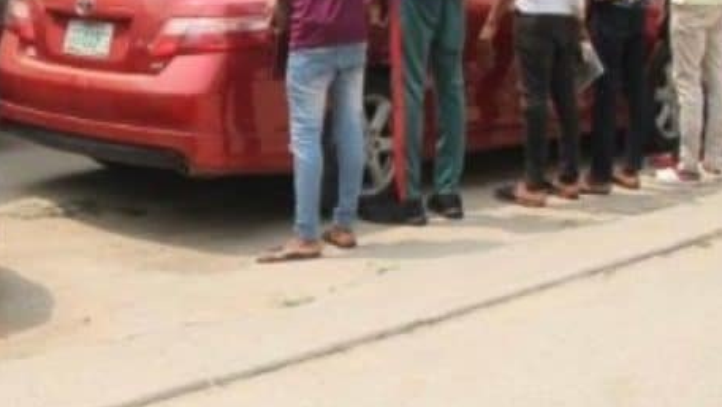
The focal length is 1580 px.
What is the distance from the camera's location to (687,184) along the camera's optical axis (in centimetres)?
879

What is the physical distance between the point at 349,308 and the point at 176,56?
1651 mm

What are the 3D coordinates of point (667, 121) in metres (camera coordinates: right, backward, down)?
(1.85, -9.76, -0.50)

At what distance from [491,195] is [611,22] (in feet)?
3.66

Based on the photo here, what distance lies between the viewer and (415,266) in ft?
22.6

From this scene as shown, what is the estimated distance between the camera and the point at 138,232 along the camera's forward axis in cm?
771

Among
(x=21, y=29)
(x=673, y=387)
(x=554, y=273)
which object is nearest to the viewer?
(x=673, y=387)

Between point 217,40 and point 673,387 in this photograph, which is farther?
point 217,40

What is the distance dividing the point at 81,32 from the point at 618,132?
3.49 meters

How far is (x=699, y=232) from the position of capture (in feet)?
24.7

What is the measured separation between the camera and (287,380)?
5.38 metres

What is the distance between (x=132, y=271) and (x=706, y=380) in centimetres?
269

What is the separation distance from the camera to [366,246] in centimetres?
725

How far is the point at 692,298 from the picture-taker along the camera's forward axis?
21.2 feet

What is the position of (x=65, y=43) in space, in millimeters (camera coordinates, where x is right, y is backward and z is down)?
(-1455, -7681, -787)

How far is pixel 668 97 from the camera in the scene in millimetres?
9708

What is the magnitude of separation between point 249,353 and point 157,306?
930 millimetres

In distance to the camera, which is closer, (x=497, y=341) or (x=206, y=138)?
(x=497, y=341)

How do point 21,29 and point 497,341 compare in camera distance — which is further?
point 21,29

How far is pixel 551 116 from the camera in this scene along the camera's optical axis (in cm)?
870

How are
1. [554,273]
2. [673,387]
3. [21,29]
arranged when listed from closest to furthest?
[673,387], [554,273], [21,29]

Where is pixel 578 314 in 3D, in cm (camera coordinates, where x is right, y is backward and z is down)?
(83, -621, 42)

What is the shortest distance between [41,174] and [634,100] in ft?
11.0
